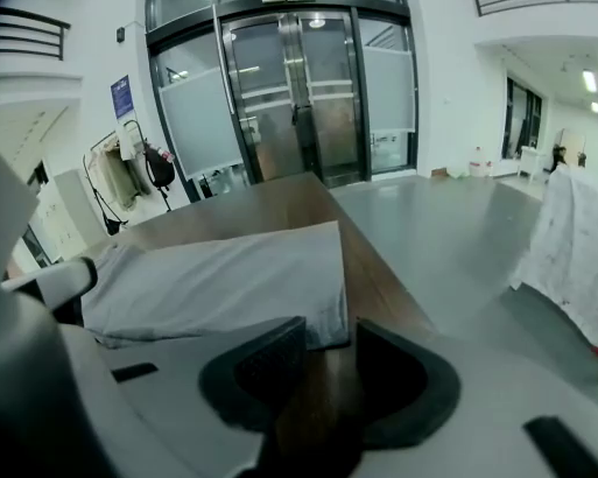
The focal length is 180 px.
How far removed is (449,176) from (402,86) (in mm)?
1553

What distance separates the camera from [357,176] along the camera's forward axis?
93.99 inches

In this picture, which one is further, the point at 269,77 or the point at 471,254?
the point at 269,77

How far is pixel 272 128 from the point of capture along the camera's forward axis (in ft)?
6.45

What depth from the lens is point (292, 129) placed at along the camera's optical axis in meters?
1.99

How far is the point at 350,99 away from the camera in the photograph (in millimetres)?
1810

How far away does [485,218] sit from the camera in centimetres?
116.1

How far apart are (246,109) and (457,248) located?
258.5cm

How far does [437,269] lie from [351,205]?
1.18 metres

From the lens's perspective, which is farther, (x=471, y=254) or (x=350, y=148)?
(x=350, y=148)

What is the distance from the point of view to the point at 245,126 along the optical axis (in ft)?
6.24

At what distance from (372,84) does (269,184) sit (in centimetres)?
249.6

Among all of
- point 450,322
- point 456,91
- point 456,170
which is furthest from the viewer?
point 456,170

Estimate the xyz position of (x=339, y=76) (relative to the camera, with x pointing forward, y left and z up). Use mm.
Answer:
(1642, -425, 2000)

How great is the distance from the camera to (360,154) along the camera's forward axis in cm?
221.5

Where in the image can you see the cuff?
(323, 290)

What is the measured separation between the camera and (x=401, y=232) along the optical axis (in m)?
1.34

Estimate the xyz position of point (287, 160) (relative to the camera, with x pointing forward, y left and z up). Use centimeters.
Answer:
(220.6, 17.2, 102.9)
